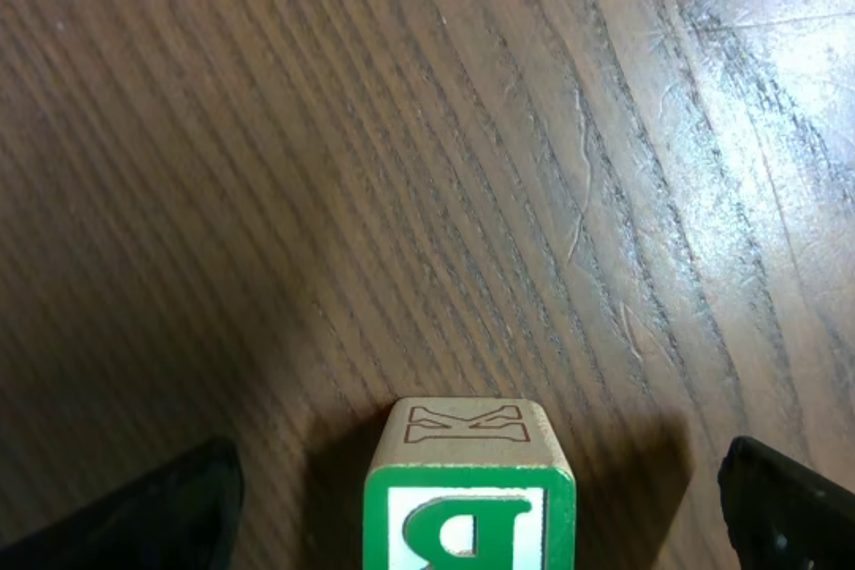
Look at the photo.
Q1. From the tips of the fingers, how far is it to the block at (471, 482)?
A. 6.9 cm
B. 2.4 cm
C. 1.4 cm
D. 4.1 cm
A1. B

